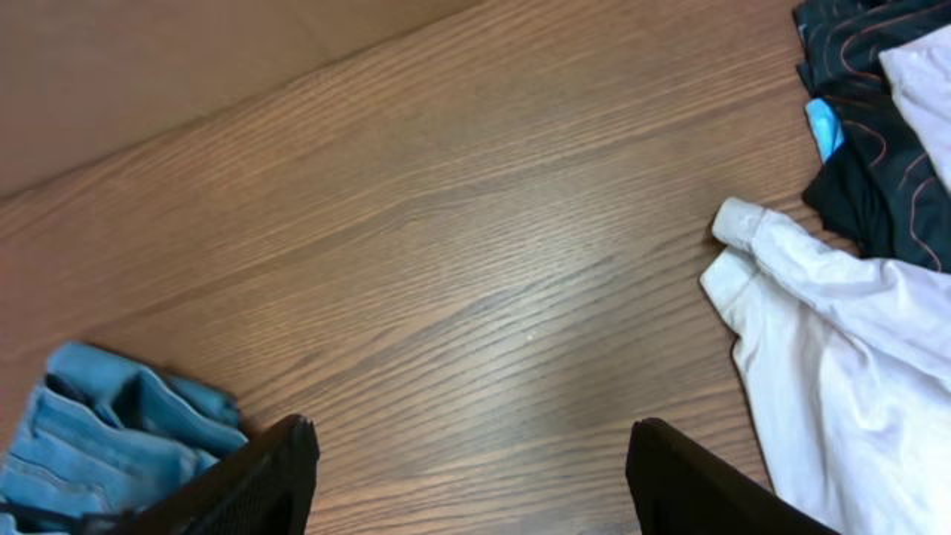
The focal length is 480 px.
The side-to-side move that centers the gripper on the white garment seen at 837,317 is 23.6cm right.
The along-axis distance from the fingertips to the denim seen at 124,431 works out to 23.4cm.
The lateral move that lines the hand up with the denim seen at 124,431 is 29.4cm left.
Looking down the gripper's axis, the fingertips are behind the white garment seen at 837,317 by 19.8cm.
